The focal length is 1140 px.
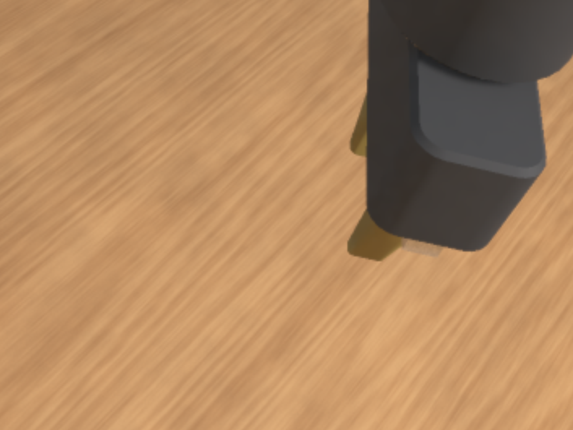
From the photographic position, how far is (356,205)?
0.725m

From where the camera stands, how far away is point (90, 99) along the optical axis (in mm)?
692

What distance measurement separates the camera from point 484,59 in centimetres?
27.5

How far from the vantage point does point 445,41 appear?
10.80 inches

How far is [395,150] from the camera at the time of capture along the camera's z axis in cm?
27.8

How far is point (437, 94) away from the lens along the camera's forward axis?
0.906ft

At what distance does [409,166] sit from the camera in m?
0.273
